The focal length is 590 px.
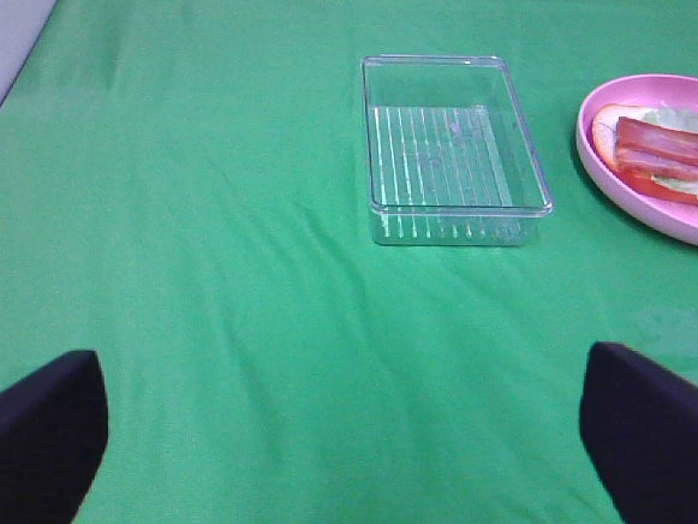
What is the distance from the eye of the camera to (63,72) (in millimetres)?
576

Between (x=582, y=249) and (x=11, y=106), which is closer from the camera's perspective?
(x=582, y=249)

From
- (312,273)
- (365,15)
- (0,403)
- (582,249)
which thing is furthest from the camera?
(365,15)

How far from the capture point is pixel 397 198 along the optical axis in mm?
498

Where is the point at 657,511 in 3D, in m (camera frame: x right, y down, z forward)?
(0.050, 0.040, 0.100)

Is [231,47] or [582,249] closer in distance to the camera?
[582,249]

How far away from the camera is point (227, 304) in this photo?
0.43 meters

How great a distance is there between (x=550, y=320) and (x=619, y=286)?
67 mm

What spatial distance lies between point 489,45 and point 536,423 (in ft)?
1.41

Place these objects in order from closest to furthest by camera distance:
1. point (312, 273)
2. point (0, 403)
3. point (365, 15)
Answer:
point (0, 403) → point (312, 273) → point (365, 15)

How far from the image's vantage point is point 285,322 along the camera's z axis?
42.0cm

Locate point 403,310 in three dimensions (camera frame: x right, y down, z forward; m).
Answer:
(0.039, 0.035, 0.431)

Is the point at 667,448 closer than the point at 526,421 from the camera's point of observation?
Yes

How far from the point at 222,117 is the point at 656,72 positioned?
0.46 m

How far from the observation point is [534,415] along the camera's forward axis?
1.279 feet

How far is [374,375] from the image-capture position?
1.310 ft

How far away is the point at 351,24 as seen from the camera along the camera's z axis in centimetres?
65.6

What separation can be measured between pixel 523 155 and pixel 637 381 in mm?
407

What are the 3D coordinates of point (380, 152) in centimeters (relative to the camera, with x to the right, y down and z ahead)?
(2.8, -10.0, 53.2)

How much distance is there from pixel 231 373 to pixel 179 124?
10.20 inches

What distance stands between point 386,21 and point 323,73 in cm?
12.4

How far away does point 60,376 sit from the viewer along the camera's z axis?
0.338 ft

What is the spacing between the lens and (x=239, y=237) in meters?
0.47
